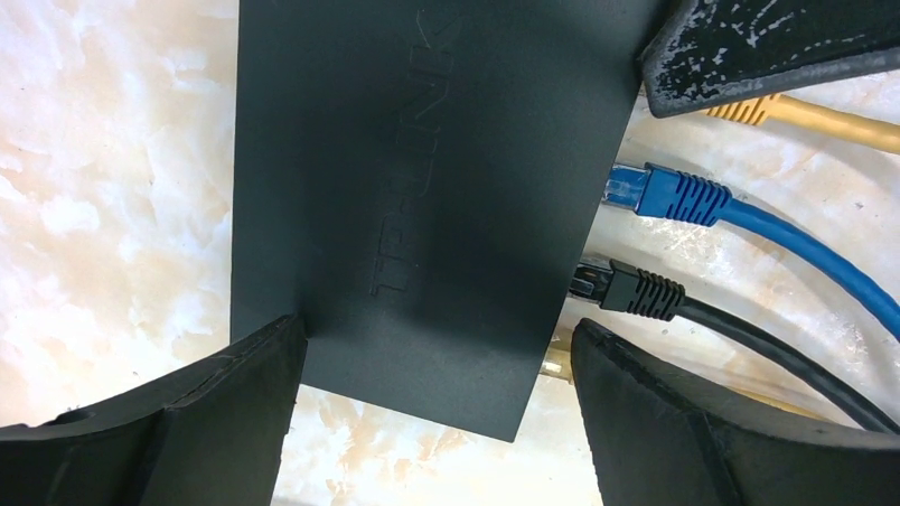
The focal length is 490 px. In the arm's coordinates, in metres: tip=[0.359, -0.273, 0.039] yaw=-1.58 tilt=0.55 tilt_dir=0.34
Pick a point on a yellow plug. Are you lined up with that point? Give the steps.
Yellow plug: at (859, 129)
Spot straight below the gripper: (433, 331)
Error right in the picture ≈ 0.102 m
Error up in the picture ≈ 0.061 m
Picture right, in the arm's axes = (cos(yaw), sin(yaw)) = (cos(-1.58), sin(-1.58)) = (-0.009, -1.000)
Picture up, in the arm's axes = (-sin(yaw), cos(yaw)) = (1.000, -0.009)
Move = error right × picture right + error up × picture up = 0.102 × (-0.009, -1.000) + 0.061 × (1.000, -0.009) = (0.060, -0.103) m
Target = tip + move = (0.359, -0.273) + (0.060, -0.103) = (0.419, -0.376) m
Length of the move = √(0.060² + (-0.103)²) = 0.119 m
Lined up (within 0.02 m)? 0.119 ≥ 0.02, so no
